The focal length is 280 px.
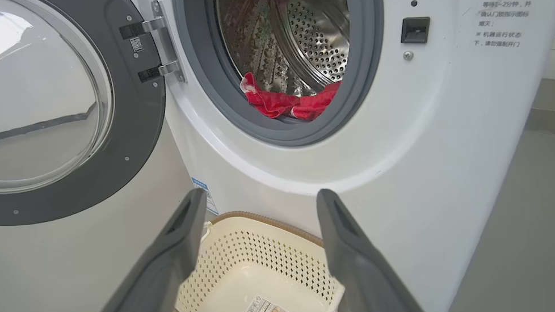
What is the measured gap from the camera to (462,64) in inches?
8.64

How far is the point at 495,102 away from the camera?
22.0 centimetres

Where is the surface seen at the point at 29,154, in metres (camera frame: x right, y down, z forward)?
(-0.383, -0.002, 0.386)

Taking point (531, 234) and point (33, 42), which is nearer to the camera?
point (33, 42)

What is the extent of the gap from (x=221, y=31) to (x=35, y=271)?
71.1cm

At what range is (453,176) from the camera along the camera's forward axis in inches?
10.69

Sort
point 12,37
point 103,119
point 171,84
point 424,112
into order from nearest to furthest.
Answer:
point 424,112
point 12,37
point 103,119
point 171,84

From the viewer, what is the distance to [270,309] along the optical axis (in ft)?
1.594

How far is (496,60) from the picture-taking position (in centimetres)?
20.6

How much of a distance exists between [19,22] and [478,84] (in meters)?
0.510

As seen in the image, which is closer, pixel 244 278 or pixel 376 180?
pixel 376 180

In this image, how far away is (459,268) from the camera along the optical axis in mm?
321

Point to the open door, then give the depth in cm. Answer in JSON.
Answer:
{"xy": [133, 117], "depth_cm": 45.0}

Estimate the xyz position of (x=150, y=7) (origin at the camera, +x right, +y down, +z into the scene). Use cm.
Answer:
(-20.8, -24.3, 42.7)

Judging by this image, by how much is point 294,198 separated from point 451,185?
0.712ft

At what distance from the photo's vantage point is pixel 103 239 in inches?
26.52

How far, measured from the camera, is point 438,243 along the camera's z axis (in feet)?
1.051

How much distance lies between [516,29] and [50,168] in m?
0.579
